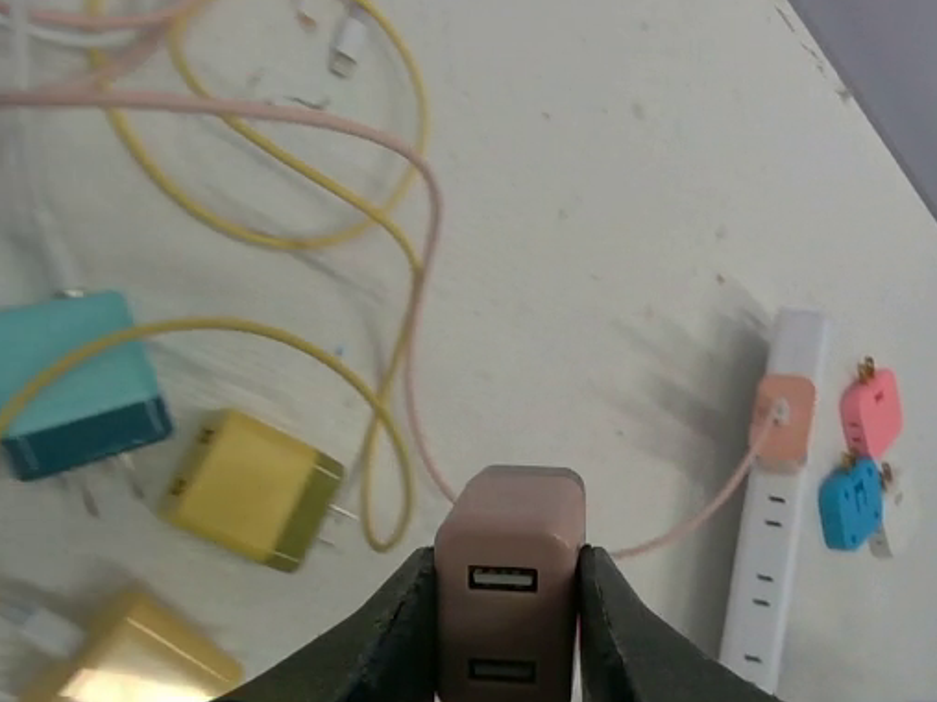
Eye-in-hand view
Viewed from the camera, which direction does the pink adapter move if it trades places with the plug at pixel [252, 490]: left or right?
left
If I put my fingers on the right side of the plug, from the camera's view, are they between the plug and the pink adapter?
yes
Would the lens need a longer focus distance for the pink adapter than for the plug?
yes
